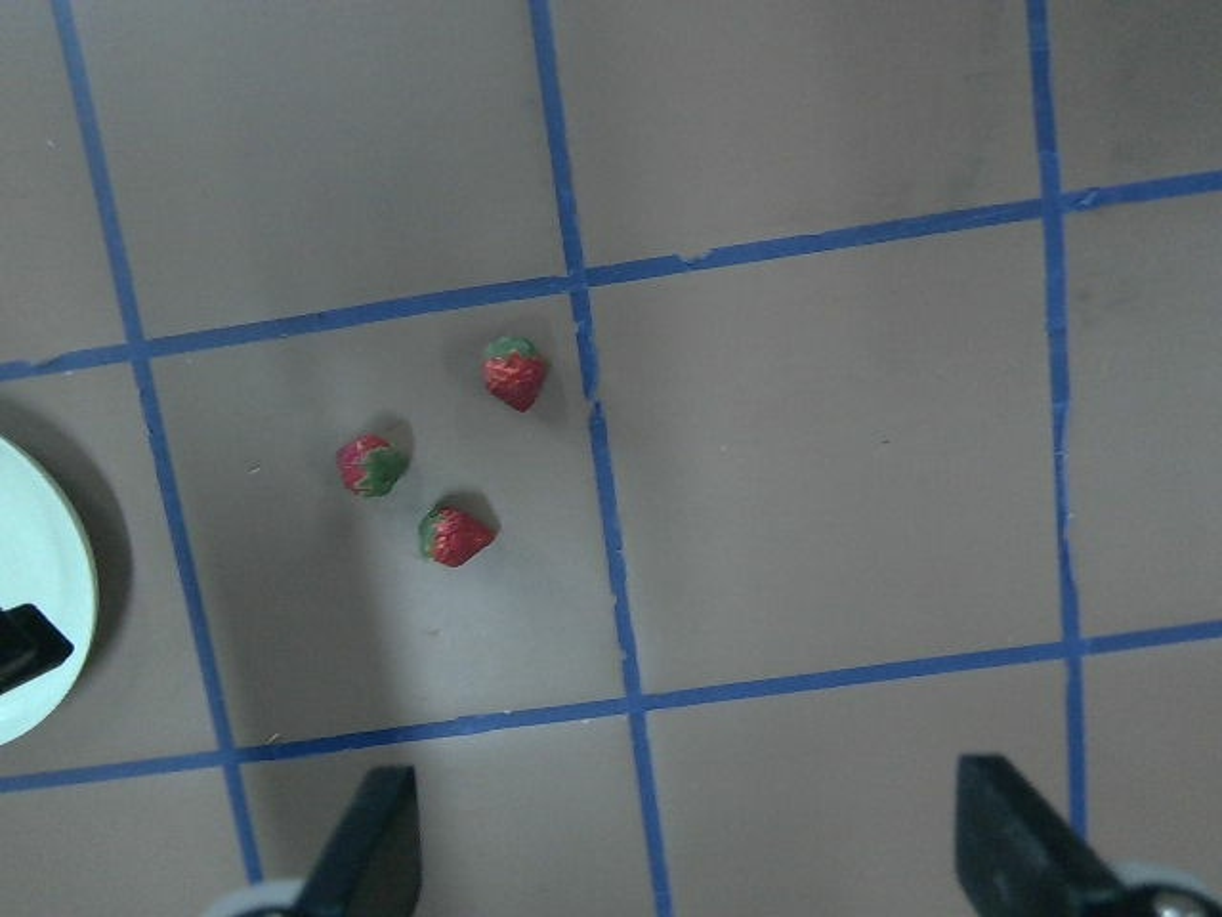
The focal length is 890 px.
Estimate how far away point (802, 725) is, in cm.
50.5
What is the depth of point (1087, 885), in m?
0.11
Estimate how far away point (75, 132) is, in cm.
45.3
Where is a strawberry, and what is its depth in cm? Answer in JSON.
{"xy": [516, 371], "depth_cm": 44.2}
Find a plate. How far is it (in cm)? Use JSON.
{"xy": [48, 574], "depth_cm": 48.9}
